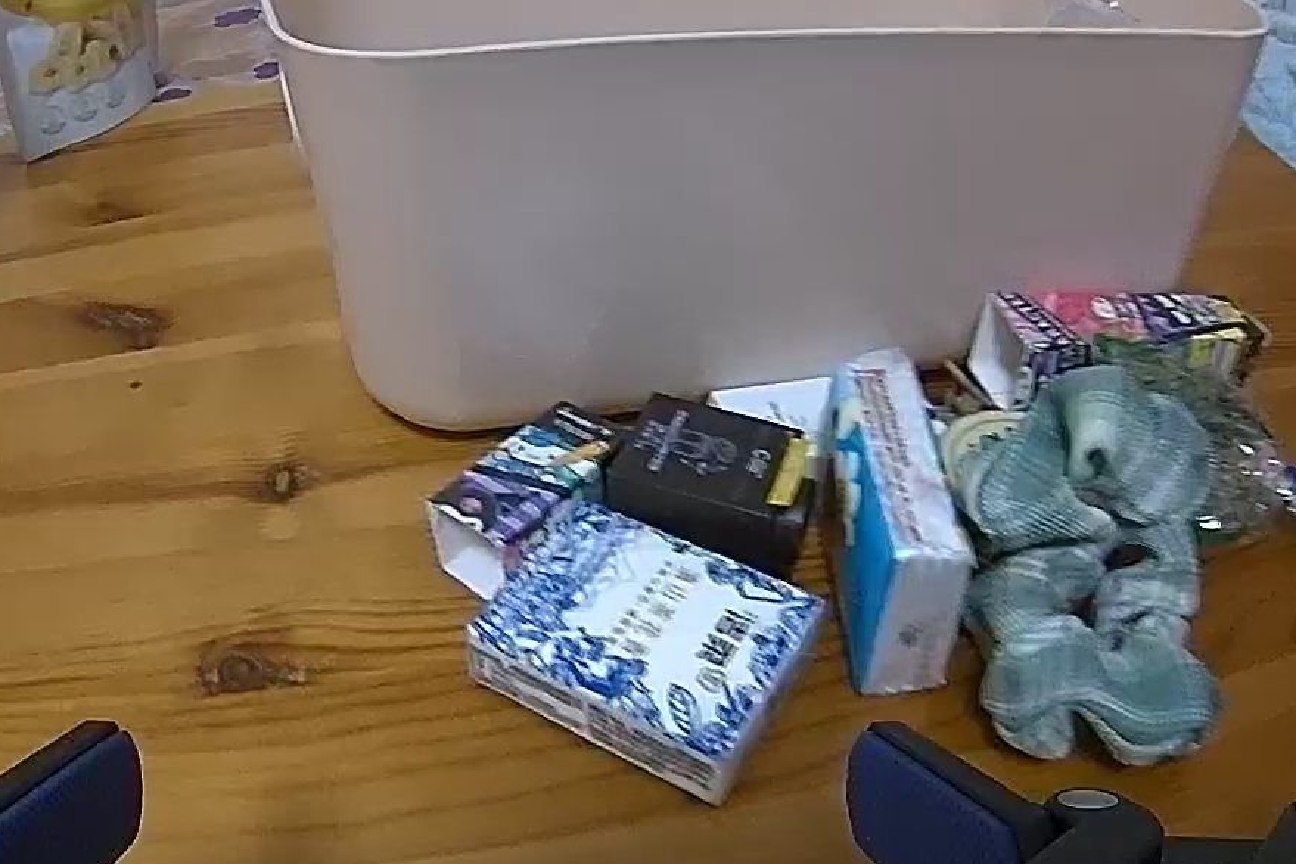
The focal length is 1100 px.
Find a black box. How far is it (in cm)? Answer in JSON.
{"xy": [705, 465], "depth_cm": 25.3}
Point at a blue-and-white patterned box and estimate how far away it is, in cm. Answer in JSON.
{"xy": [646, 648], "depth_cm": 22.6}
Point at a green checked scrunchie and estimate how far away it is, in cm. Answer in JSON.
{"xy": [1088, 580], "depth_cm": 21.9}
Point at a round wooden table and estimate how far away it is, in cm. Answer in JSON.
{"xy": [55, 537], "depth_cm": 29.3}
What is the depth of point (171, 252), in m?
0.404
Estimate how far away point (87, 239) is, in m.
0.419
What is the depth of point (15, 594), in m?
0.278
